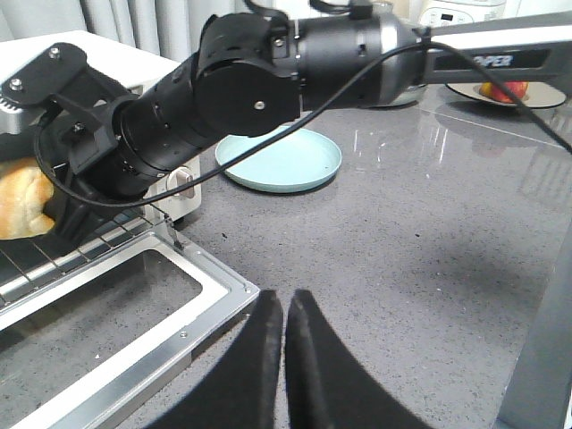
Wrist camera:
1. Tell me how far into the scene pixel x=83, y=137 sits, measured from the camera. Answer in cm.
30.5cm.
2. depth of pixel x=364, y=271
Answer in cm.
50.7cm.
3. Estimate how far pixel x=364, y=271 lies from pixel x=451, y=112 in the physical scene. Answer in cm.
55.6cm.
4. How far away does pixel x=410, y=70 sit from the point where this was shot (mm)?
249mm.
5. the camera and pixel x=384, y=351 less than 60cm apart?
Yes.
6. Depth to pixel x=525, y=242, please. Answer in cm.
56.6cm.
